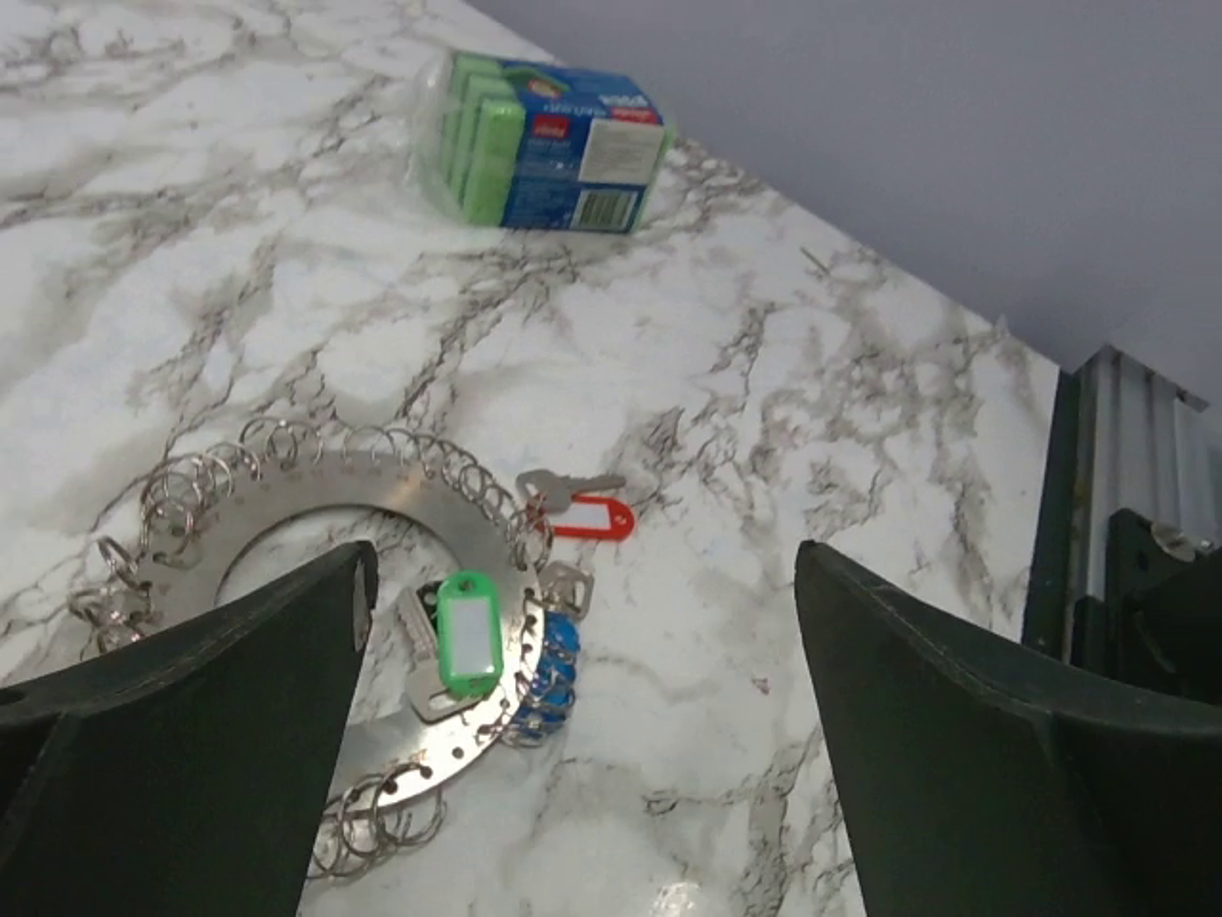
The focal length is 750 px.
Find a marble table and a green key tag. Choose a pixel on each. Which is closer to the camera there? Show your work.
Marble table: at (860, 440), depth ≈ 43.4 cm
Green key tag: at (468, 627), depth ≈ 26.9 cm
Comparison: 26.9 < 43.4
Answer: green key tag
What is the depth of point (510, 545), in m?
0.31
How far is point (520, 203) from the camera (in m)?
0.44
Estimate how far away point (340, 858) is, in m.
0.22
